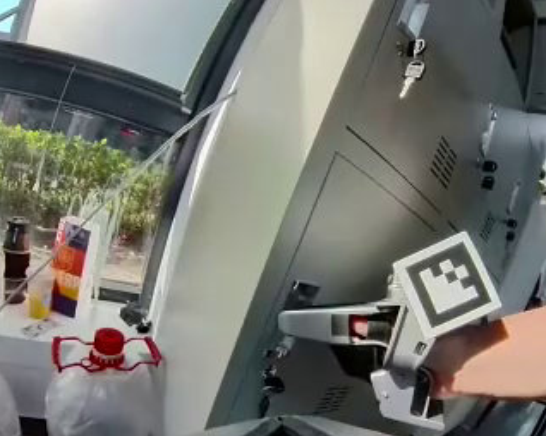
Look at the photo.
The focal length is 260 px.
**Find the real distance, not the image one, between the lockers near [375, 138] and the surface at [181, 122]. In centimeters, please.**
73.0

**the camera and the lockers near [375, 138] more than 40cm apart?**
no

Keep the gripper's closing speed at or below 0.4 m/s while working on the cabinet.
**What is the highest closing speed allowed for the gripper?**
0.4 m/s

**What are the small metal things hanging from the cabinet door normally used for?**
Opening locks

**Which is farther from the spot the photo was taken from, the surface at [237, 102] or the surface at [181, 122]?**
surface at [181, 122]

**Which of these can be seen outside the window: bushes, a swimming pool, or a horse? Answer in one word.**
Bushes

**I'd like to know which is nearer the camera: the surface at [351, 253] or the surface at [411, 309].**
surface at [411, 309]

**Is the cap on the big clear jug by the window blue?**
No, it's red.

